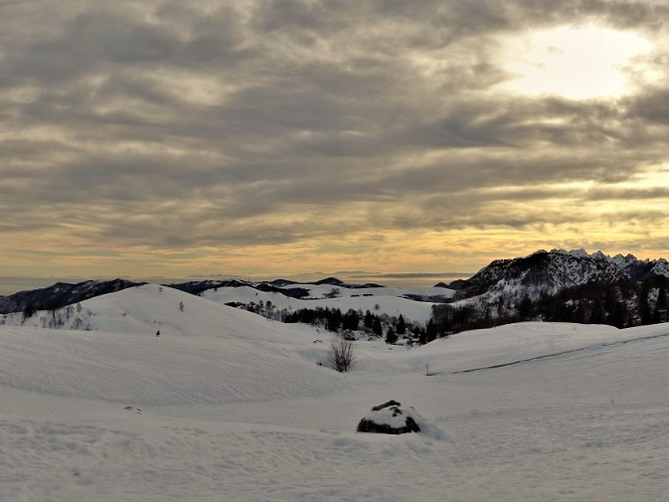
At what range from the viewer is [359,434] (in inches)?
789

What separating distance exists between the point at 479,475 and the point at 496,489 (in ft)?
5.38

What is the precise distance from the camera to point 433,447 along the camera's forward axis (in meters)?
19.2

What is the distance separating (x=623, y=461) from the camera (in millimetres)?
15433

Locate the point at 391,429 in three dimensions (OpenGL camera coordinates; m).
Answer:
(1.74, -5.33, -20.19)

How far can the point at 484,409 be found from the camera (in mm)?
27098

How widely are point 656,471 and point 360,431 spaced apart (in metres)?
9.20

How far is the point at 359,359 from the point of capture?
64.6 meters

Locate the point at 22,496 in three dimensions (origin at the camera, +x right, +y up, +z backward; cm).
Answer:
(-587, -469, -1355)

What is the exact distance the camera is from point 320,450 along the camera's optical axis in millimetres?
18389

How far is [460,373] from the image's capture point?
150 feet

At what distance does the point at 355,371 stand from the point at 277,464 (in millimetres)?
39752

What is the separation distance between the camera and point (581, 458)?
644 inches

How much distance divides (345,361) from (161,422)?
37765mm

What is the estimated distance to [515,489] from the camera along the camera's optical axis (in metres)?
13.9

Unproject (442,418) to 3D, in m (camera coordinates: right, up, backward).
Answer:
(4.18, -6.38, -25.71)

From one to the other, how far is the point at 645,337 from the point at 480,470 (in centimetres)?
2677

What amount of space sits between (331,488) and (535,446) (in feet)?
22.2
